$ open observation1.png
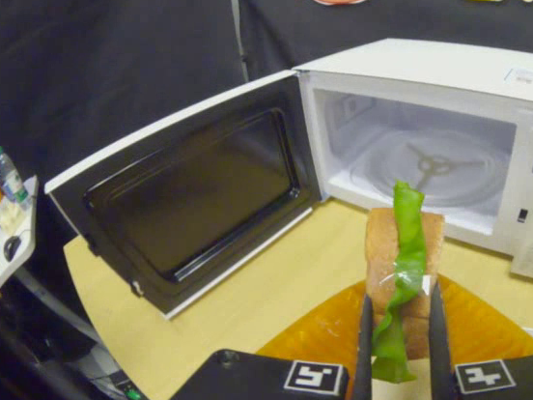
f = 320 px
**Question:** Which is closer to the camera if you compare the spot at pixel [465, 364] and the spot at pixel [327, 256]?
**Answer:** The spot at pixel [465, 364]

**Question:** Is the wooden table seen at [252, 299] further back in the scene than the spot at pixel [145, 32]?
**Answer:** No

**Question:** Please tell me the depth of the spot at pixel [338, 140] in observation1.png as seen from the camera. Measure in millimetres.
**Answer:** Approximately 498 mm

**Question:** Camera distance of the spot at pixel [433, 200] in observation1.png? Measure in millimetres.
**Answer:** Approximately 397 mm

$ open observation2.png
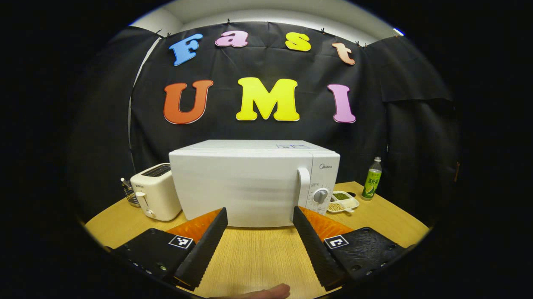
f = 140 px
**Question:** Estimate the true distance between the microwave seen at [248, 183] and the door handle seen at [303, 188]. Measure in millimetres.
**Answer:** Approximately 114 mm

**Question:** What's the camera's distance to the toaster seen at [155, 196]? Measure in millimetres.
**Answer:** Approximately 249 mm

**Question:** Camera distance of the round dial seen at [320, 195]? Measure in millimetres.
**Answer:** Approximately 286 mm

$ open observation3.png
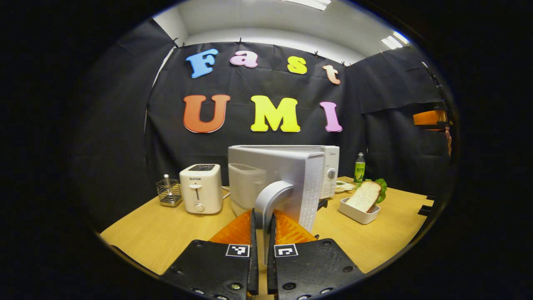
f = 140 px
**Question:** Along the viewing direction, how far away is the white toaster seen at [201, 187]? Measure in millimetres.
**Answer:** Approximately 336 mm

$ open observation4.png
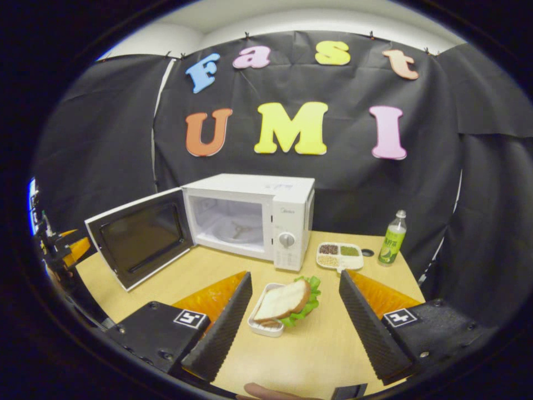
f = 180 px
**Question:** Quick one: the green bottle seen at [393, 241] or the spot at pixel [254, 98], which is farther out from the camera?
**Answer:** The spot at pixel [254, 98]

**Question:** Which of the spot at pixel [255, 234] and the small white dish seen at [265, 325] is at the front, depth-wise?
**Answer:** The small white dish seen at [265, 325]

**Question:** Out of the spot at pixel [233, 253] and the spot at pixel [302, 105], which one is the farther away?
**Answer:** The spot at pixel [302, 105]

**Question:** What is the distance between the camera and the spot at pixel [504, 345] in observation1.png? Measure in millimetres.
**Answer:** Approximately 65 mm

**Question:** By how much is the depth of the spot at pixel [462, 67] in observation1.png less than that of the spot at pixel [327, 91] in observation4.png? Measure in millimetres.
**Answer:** 368 mm

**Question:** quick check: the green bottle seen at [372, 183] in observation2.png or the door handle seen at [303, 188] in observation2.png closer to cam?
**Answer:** The door handle

